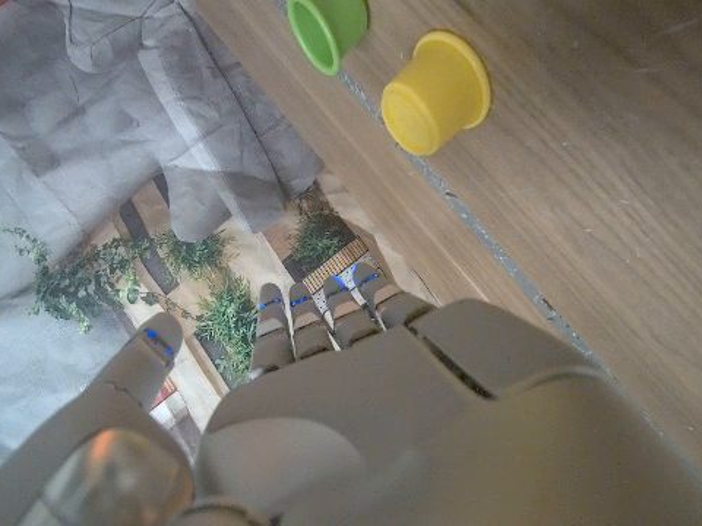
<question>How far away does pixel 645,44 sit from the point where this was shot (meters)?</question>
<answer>The depth is 0.123 meters.</answer>
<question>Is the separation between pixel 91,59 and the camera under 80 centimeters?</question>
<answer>yes</answer>
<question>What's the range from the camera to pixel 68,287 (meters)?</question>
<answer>Roughly 0.479 meters.</answer>
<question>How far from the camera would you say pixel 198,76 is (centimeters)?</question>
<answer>54.3 centimeters from the camera.</answer>
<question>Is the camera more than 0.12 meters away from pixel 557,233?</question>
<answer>yes</answer>
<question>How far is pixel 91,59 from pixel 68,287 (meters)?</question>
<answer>0.373 meters</answer>
